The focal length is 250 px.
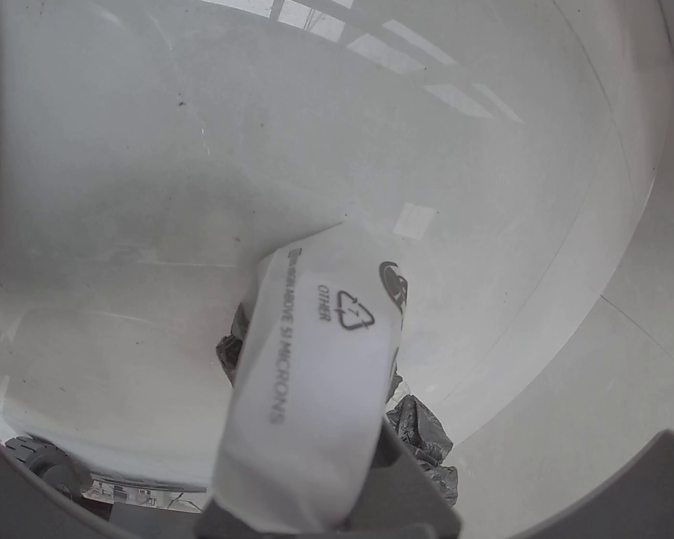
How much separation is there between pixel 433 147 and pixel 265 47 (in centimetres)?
8.2

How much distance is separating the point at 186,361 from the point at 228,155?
11.8cm

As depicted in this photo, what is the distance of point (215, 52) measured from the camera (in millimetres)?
57

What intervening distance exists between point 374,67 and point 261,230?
7.9cm

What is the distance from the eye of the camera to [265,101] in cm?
7.2

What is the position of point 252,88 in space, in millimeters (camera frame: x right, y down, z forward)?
(-28, -62, 68)

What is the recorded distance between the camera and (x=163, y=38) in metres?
0.047

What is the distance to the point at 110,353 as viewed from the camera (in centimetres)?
10.8

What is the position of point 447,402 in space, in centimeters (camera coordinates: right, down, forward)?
(16.0, 19.3, 32.1)

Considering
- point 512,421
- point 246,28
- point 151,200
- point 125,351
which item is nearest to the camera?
point 246,28

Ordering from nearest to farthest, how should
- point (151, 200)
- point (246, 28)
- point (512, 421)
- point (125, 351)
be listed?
1. point (246, 28)
2. point (151, 200)
3. point (125, 351)
4. point (512, 421)

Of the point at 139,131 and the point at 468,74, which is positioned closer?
the point at 139,131

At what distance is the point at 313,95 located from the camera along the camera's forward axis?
0.075 meters

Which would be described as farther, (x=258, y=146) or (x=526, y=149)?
(x=526, y=149)

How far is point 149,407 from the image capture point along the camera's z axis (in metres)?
0.142

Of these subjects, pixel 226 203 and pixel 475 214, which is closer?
pixel 226 203

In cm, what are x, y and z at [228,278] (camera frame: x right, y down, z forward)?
(-4.9, 0.5, 10.6)

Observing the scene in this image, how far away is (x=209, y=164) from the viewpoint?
7.8 centimetres

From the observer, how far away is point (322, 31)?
0.205ft

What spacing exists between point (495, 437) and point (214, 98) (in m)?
0.941

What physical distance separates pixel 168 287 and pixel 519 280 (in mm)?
265

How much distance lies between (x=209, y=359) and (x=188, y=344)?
1.7 cm

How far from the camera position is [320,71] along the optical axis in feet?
0.233
